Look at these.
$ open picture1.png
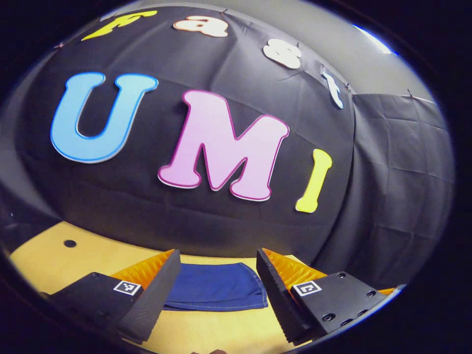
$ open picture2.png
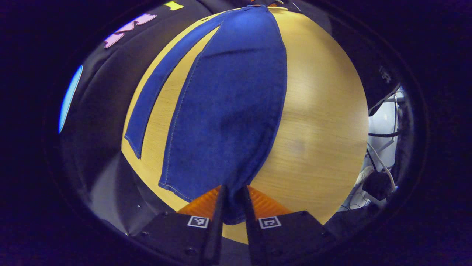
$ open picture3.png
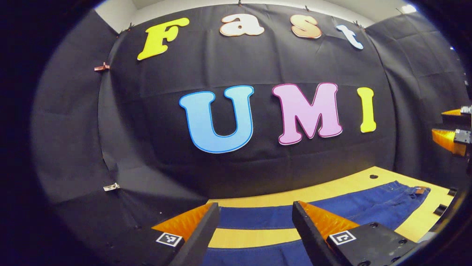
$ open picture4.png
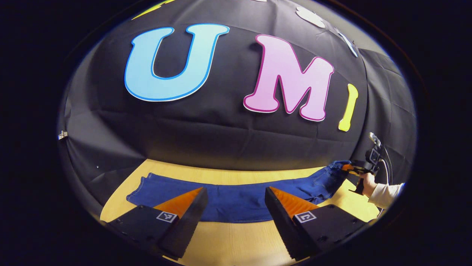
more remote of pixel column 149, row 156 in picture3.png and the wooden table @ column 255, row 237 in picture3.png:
pixel column 149, row 156 in picture3.png
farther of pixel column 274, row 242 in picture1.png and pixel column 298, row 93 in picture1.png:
pixel column 274, row 242 in picture1.png
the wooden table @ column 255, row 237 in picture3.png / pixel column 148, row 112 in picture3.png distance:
75.2 cm
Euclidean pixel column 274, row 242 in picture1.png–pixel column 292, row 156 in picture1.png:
36.7 cm
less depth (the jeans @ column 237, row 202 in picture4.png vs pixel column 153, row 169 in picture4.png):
the jeans @ column 237, row 202 in picture4.png
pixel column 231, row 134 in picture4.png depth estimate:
40.1 cm
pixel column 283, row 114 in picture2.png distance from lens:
12.5 cm
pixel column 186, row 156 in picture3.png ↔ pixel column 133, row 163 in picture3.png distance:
30.1 cm
